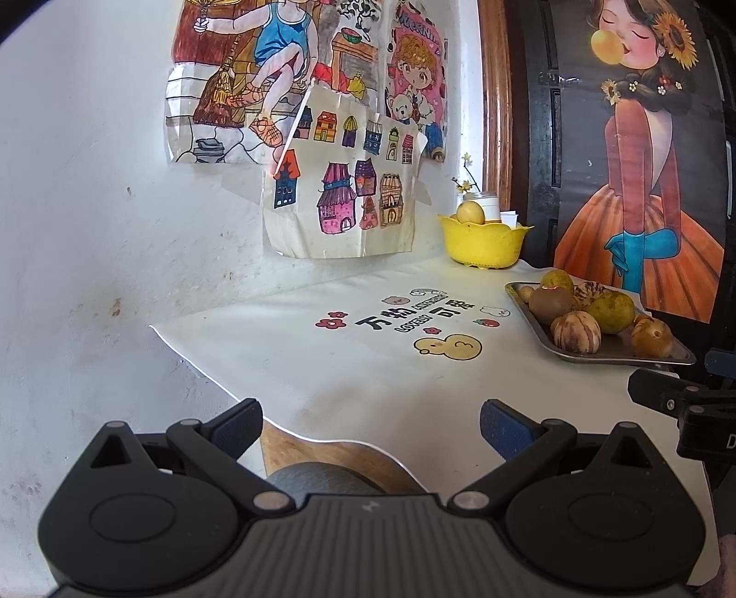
The camera is separated from the brownish round fruit seen at 651,337 by 10.1 inches.
Going straight from the yellow bowl seen at 483,244 to the metal tray seen at 594,357 covers 17.1 inches.
The white wall seen at 92,230 is at a depth of 9.7 inches.
The distance from the yellow-green pear seen at 611,312 to the printed tablecloth seen at 368,350 is 11.3 inches.
The camera is separated from point 351,341 by 12.5 inches.
As far as I can tell, the yellow bowl seen at 483,244 is 25.8 inches from the camera.
